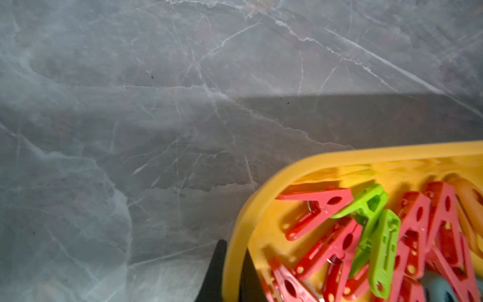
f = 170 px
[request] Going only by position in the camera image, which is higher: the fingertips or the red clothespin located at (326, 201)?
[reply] In the camera image, the red clothespin located at (326, 201) appears higher than the fingertips.
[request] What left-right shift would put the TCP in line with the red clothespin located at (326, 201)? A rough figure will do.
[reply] Estimate: 59 mm right.
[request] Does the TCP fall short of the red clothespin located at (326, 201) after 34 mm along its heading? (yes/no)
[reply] No
